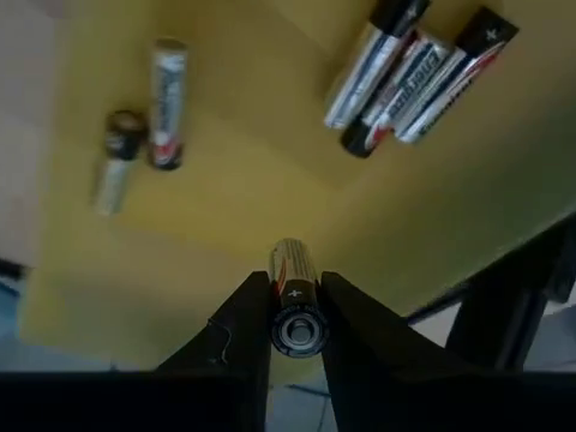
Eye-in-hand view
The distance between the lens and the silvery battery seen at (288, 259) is 0.106 metres.
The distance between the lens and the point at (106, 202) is 0.175 metres.
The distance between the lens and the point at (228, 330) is 0.068 metres.
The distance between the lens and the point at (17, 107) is 0.146 metres.
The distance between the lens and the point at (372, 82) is 0.136 metres.
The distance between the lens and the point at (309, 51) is 0.138 metres.
